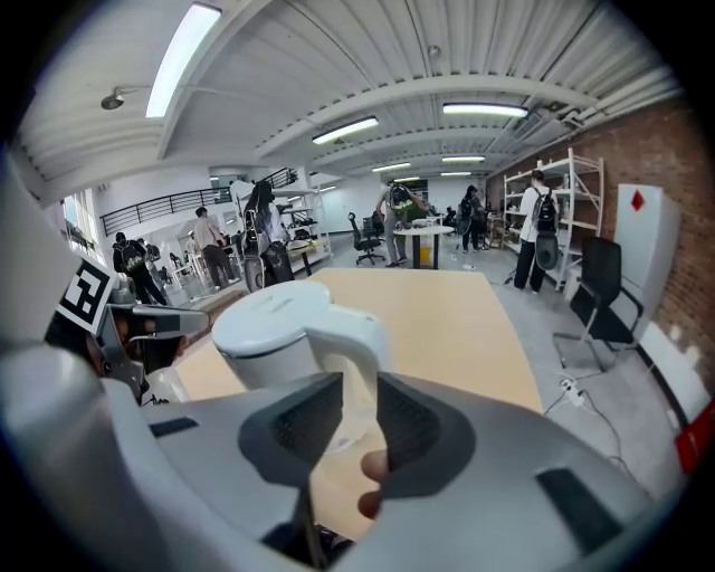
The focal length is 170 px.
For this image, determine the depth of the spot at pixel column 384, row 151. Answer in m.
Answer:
Estimated at 3.933 m.
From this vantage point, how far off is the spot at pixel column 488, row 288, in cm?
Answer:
Somewhere near 63.4 cm.
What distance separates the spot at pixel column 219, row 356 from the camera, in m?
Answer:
That's 0.448 m.
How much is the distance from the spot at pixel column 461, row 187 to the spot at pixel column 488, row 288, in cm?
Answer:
It's about 632.0 cm.
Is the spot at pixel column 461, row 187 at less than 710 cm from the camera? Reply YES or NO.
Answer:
YES.
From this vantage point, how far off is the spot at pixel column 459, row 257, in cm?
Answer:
338.9 cm.
